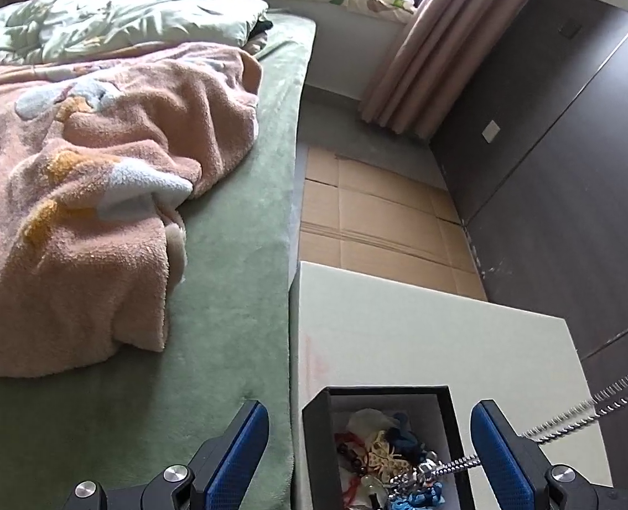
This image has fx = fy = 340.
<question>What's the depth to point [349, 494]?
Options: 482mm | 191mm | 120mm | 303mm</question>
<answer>191mm</answer>
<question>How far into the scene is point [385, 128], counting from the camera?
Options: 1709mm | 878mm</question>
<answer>1709mm</answer>
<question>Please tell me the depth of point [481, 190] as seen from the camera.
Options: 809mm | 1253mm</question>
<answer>1253mm</answer>
